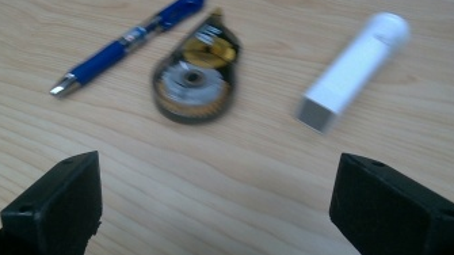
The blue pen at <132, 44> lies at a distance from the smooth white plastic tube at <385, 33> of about 0.154 m.
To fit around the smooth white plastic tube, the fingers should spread 0.021 m.
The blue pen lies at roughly 0.195 m from the camera.
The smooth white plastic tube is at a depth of 0.171 m.
